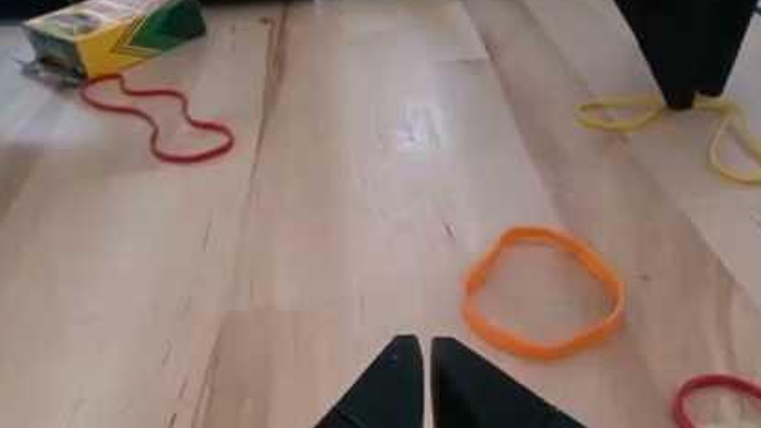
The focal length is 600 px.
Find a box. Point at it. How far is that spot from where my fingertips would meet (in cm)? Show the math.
Where the fingertips would meet: pixel (427, 367), depth ~ 11.0 cm
Box: pixel (96, 37), depth ~ 37.7 cm
Ahead = object depth - fingertip depth = 37.7 - 11.0 = 26.7 cm
Right of the fingertips ~ -18.6 cm
Down from the fingertips ~ -16.4 cm
Straight-line distance = sqrt(ahead**2 + right**2 + down**2) = sqrt(26.7**2 + (-18.6)**2 + (-16.4)**2) = 36.4 cm
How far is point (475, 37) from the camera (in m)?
0.403
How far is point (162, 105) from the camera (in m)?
0.352
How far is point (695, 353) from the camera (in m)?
0.190
